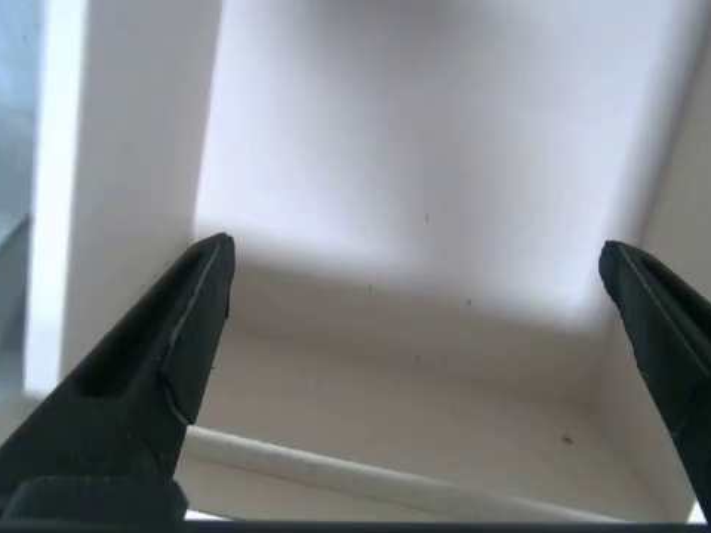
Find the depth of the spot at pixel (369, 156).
341 mm
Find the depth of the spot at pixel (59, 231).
238 mm
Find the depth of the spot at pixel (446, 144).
332 mm
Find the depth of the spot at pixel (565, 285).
342 mm
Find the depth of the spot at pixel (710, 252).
247 mm
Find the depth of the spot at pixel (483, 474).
254 mm
